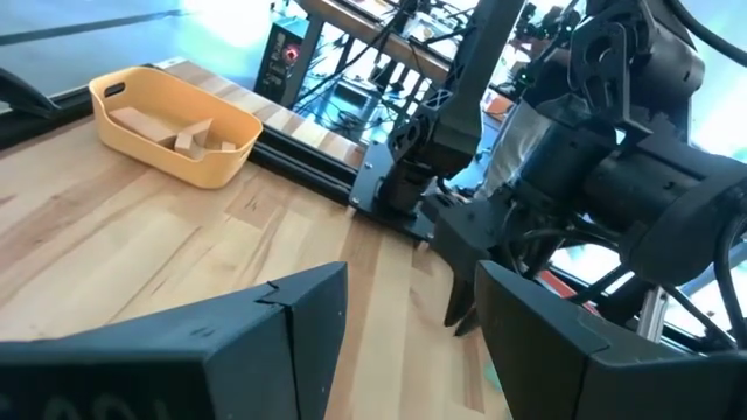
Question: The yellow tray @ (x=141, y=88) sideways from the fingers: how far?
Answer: Left: 27.7cm.

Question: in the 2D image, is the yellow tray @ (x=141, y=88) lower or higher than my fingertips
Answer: Higher.

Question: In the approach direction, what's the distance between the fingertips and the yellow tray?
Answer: 34.7cm.

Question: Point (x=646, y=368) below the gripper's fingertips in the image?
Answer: Yes.

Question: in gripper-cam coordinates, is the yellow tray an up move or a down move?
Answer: Up.

